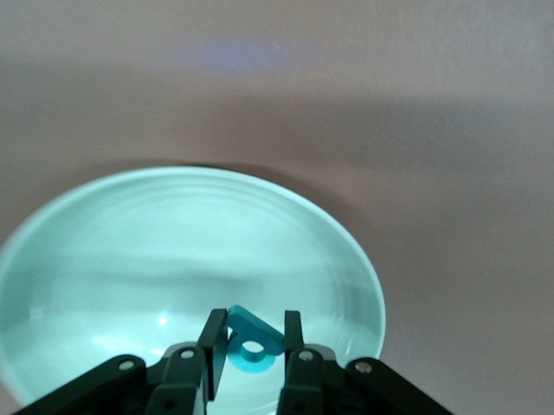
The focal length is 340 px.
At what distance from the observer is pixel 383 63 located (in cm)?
15.0

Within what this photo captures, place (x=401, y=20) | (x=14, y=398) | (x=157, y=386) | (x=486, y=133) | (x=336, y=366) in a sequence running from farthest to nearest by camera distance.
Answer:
(x=14, y=398) > (x=486, y=133) > (x=401, y=20) > (x=336, y=366) > (x=157, y=386)

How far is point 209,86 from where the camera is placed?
0.148m

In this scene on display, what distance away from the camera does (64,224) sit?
0.492 feet

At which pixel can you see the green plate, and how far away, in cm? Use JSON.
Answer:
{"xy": [105, 260], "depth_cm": 17.3}

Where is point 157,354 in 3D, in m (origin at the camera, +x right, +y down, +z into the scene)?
(-0.075, 0.089, 0.203)

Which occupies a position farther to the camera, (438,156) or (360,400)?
(438,156)

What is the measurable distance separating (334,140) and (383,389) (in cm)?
10.8

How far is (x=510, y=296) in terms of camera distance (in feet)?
0.691

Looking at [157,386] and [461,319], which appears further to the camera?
[461,319]

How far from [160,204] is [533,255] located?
0.707ft

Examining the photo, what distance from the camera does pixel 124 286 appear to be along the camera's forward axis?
182 mm

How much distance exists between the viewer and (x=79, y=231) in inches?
6.29

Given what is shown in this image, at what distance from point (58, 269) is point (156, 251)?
0.161 ft

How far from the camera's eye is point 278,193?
14.8cm

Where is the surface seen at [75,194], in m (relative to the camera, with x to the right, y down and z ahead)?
(-0.083, -0.006, 0.136)

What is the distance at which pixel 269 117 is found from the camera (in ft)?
0.510

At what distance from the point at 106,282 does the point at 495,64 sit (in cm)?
22.2
